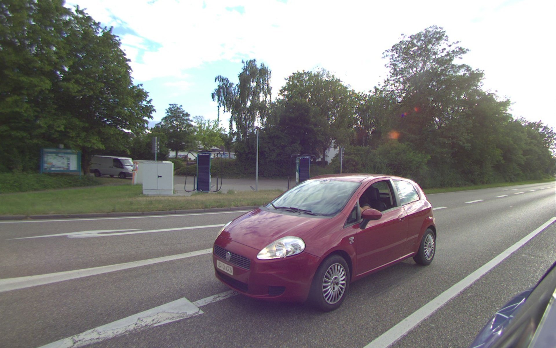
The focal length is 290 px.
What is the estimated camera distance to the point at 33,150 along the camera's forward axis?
695 inches

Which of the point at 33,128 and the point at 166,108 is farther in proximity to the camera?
the point at 166,108

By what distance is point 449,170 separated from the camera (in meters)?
33.6

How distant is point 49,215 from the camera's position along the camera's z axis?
8467 millimetres

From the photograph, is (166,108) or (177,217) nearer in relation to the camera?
(177,217)

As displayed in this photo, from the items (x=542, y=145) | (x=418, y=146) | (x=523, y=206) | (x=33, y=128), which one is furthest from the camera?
(x=542, y=145)

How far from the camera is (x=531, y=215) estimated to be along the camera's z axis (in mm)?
10181

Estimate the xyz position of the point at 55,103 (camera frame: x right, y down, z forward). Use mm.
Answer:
(-15912, -4673, 20875)

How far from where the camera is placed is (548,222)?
8721 mm

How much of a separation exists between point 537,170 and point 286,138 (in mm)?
75561

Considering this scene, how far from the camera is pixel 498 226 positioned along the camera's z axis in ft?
26.6

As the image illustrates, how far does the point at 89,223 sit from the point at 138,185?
449 inches

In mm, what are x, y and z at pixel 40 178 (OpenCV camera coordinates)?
(-13688, 415, 16820)

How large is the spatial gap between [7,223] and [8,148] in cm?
1262

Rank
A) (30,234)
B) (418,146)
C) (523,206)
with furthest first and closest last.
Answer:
(418,146) > (523,206) > (30,234)

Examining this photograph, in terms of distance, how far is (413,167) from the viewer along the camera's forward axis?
26465 millimetres

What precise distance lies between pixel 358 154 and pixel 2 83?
23685 millimetres

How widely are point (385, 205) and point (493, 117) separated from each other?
127ft

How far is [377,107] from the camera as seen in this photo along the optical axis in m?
33.7

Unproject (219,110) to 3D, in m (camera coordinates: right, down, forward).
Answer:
(-6.54, -6.97, 34.58)

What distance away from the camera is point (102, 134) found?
21868 millimetres

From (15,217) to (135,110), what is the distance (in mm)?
13388

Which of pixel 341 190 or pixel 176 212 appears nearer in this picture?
pixel 341 190
